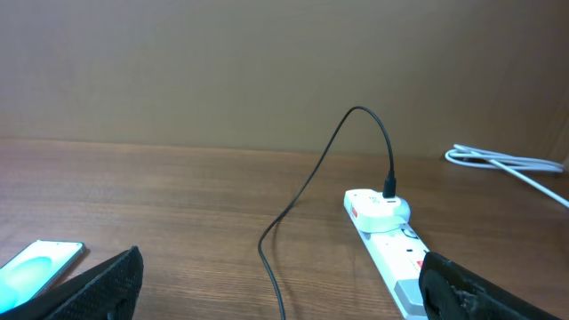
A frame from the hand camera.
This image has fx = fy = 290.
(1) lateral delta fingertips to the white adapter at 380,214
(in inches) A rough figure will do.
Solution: Right 5 inches.
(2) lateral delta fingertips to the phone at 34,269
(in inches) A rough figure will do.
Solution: Left 11 inches.
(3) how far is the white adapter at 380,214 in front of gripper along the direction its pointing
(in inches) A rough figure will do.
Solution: 9 inches.
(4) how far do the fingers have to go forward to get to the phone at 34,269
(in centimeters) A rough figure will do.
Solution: 16 centimeters.
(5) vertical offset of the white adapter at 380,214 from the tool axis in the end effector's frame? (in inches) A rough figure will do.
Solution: Down 5 inches.
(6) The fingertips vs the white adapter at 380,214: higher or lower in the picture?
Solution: Lower.
